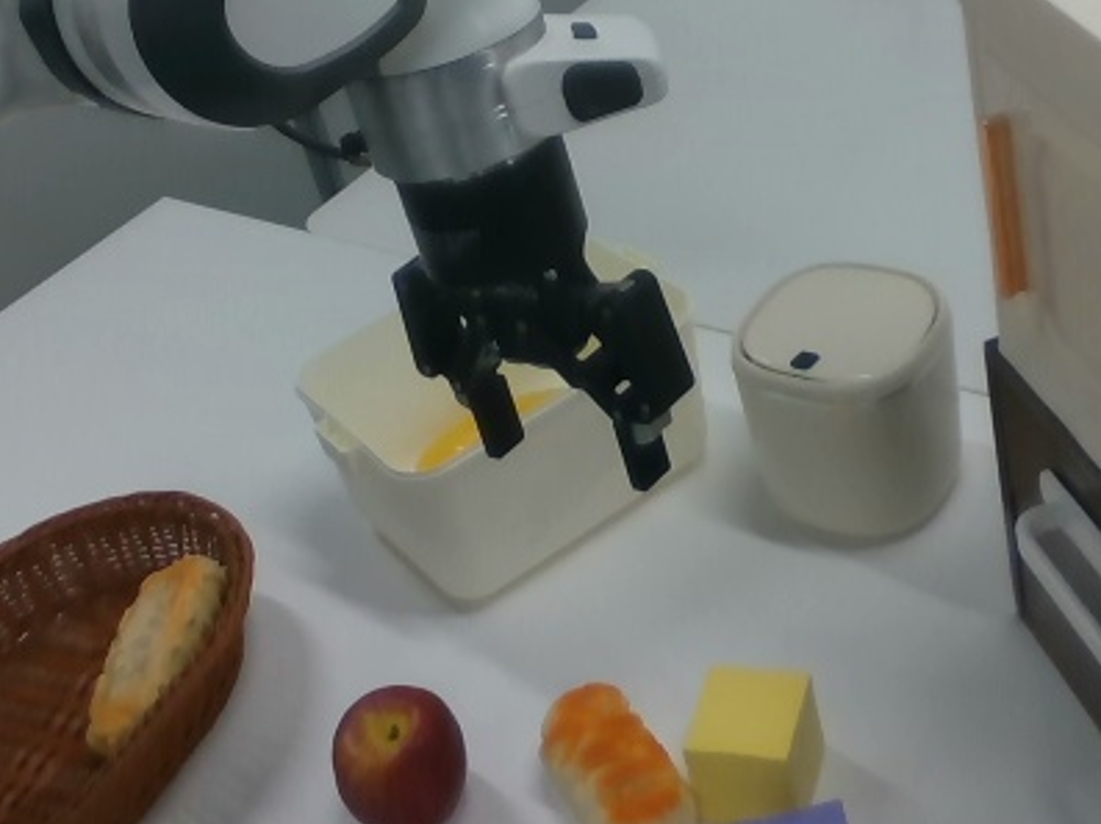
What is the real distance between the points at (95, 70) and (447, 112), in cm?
13.4
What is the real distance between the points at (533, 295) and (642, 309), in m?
0.051
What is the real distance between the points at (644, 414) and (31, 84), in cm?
28.4
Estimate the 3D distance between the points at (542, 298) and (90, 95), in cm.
20.4
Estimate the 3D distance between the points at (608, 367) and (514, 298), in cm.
5.1
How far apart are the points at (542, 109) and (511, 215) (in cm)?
4.7
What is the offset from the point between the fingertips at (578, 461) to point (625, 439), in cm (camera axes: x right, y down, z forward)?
2.1, -1.5, -5.1
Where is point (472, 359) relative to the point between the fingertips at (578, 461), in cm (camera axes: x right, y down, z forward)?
-4.8, -4.9, -1.9
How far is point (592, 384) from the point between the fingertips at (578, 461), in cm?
7.3
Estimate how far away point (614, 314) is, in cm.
69.8
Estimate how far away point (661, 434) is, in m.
0.743
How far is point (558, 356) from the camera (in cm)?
72.8
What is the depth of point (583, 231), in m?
0.727
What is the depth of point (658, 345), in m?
0.712
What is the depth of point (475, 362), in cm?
77.0
